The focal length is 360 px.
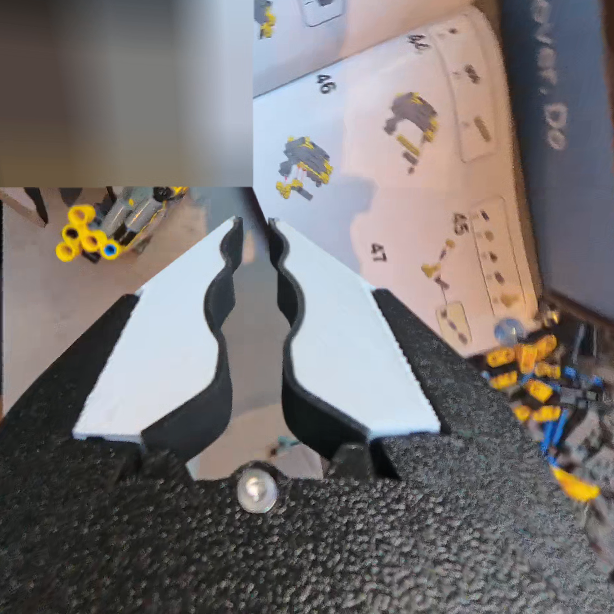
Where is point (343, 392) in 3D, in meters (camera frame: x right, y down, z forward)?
(0.006, 0.016, 0.075)

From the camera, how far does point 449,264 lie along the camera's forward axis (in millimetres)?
214

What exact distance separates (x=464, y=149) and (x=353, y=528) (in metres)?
0.183

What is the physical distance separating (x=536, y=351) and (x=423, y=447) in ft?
0.661

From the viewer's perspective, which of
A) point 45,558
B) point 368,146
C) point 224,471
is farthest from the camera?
point 224,471

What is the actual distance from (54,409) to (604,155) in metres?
0.196

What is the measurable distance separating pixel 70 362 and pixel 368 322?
67mm

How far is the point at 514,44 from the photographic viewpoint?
0.167m

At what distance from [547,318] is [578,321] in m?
0.017

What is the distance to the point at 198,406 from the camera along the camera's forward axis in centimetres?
6.9

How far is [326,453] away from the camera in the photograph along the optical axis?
79mm

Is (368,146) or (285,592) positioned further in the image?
(368,146)

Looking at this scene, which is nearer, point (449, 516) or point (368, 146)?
point (449, 516)

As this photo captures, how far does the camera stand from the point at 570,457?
0.263m

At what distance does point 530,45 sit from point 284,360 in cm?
18.1

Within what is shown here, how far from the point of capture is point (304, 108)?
166 mm

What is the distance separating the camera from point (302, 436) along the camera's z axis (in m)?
0.080

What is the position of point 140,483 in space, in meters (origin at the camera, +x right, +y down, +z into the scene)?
(-0.025, 0.025, 0.054)

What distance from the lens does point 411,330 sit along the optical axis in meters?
0.090

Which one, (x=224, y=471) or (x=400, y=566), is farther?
(x=224, y=471)

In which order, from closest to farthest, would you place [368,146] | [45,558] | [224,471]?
[45,558] → [368,146] → [224,471]

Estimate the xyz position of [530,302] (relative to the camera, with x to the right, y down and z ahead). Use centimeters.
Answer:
(12.6, -0.5, 22.9)

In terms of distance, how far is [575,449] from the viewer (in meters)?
0.257
